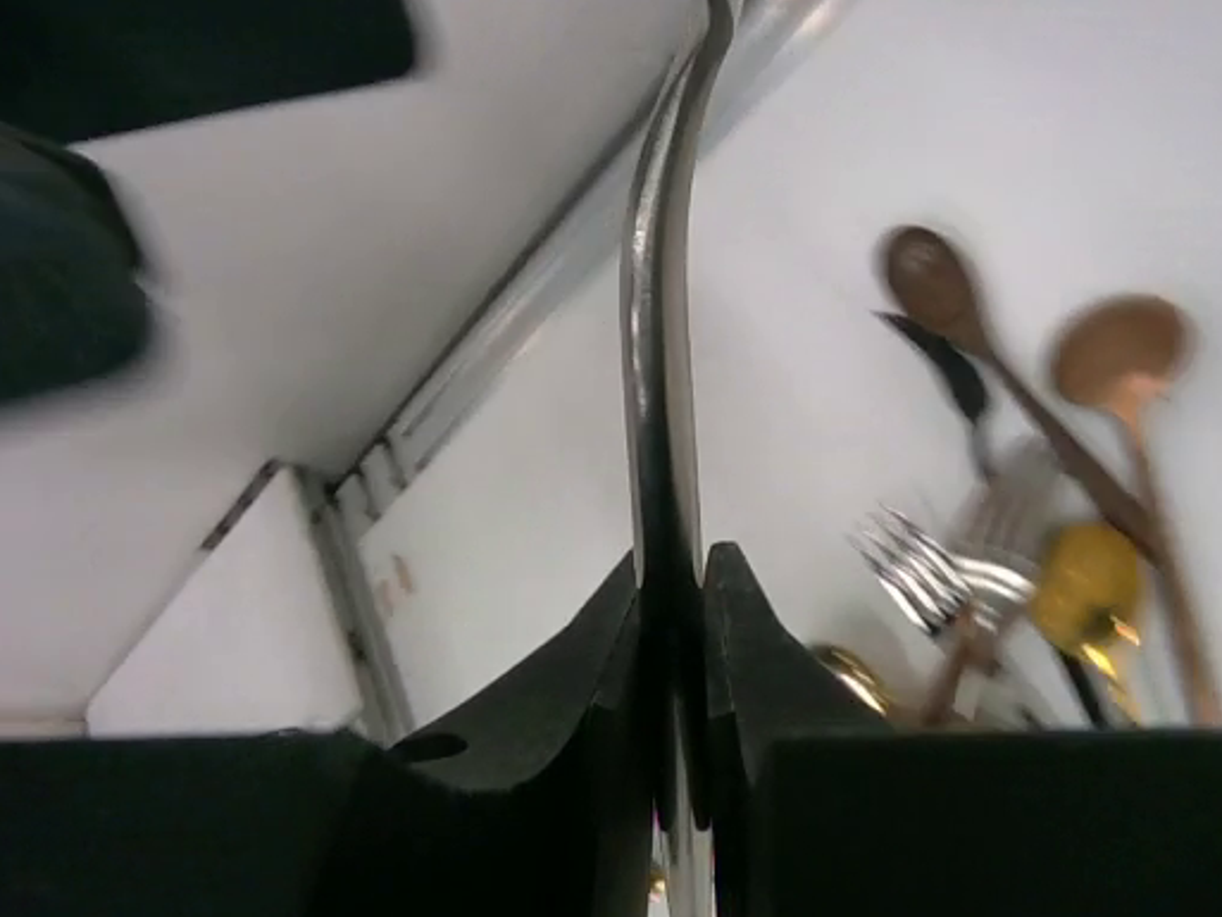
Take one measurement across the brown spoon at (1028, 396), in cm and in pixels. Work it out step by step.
Real size ≈ 15.5 cm
Opposite edges: (892, 237), (1154, 542)
Size in the image = sqrt((1154 - 892)^2 + (542 - 237)^2) = 402 px
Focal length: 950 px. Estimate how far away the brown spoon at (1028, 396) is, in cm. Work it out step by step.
Depth = focal length * real size / size in the image = 950 * 15.5 / 402 = 36.6 cm
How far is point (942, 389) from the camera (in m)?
0.371
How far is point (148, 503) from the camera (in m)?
0.621
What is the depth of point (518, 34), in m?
0.526
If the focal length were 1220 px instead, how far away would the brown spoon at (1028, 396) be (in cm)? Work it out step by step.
Depth = focal length * real size / size in the image = 1220 * 15.5 / 402 = 47.0 cm
